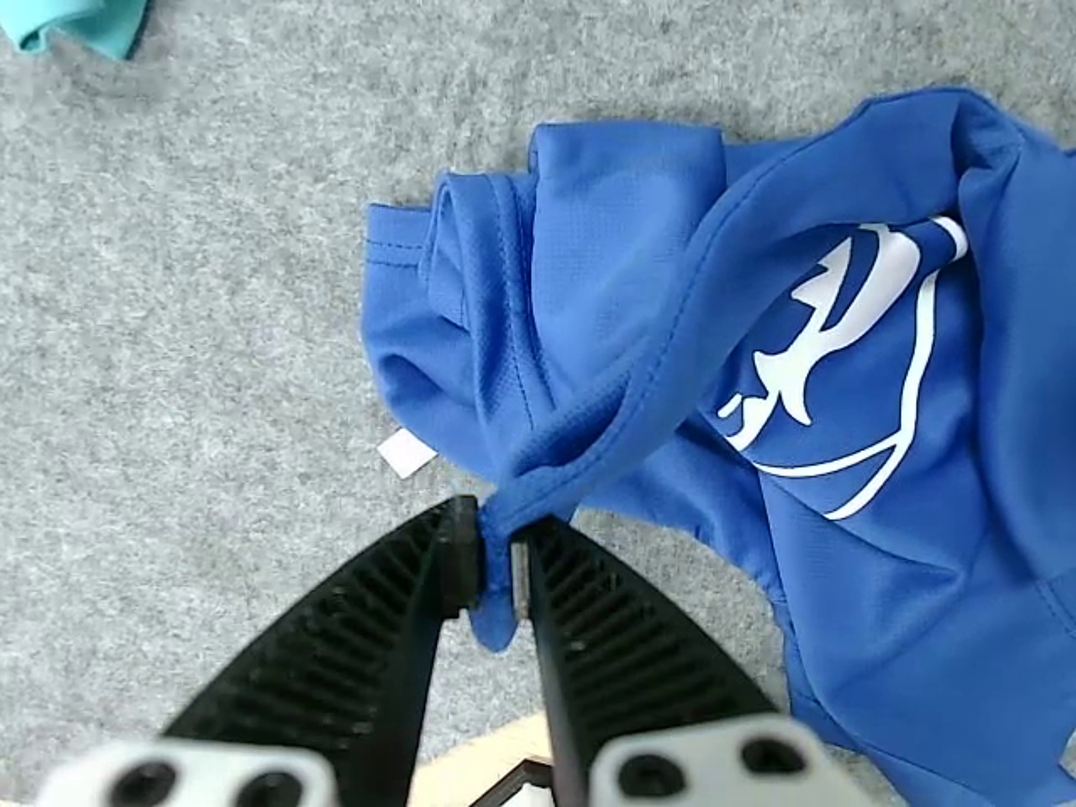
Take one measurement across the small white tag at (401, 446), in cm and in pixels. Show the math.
Actual size ≈ 1.5 cm
Edge pixels: (391, 435), (420, 468)
Size in the image = sqrt((420 - 391)^2 + (468 - 435)^2) = 44 px
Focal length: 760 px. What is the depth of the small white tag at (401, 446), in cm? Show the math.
Distance = focal length * actual size / size in the image = 760 * 1.5 / 44 = 25.9 cm
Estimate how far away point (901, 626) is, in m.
0.23
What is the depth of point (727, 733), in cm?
7.9
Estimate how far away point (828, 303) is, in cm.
20.4
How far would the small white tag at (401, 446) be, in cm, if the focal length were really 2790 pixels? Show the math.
Distance = focal length * actual size / size in the image = 2790 * 1.5 / 44 = 95.1 cm
